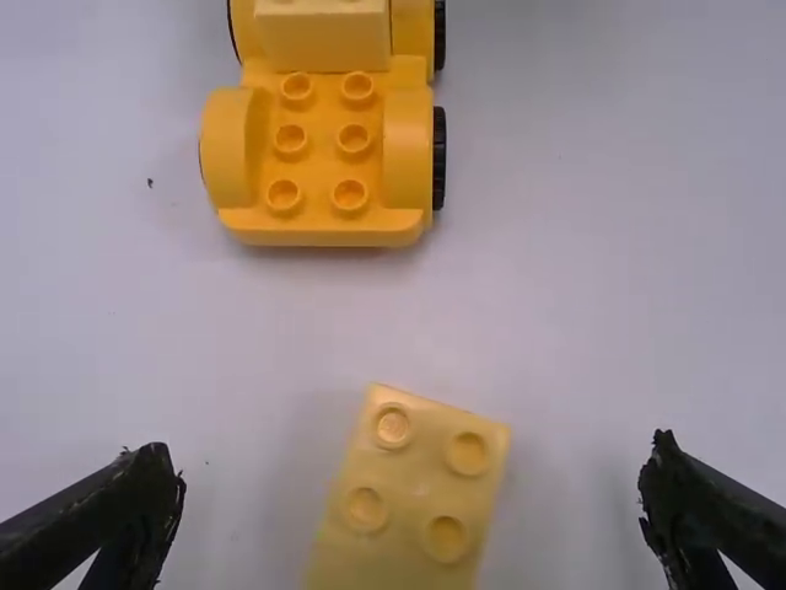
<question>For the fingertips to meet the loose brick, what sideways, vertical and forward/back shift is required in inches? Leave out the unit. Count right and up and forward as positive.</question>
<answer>+0.1, -0.2, +0.0</answer>
